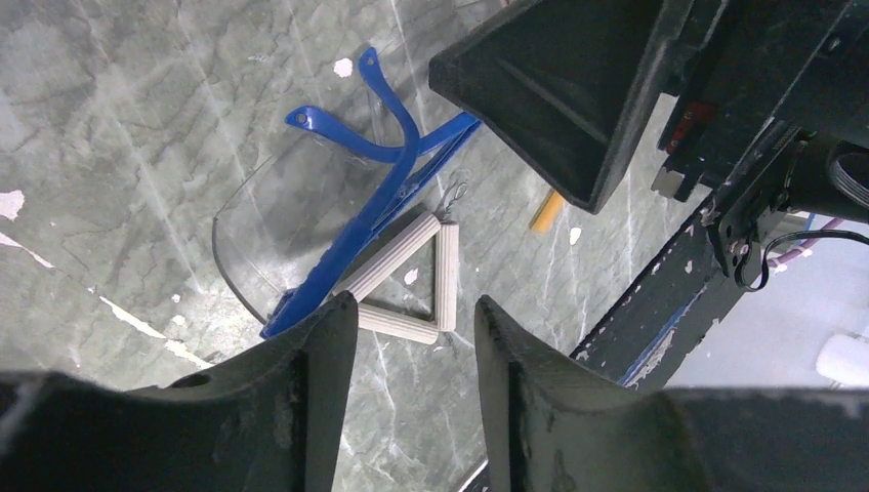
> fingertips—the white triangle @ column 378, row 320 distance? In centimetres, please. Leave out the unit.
5.3
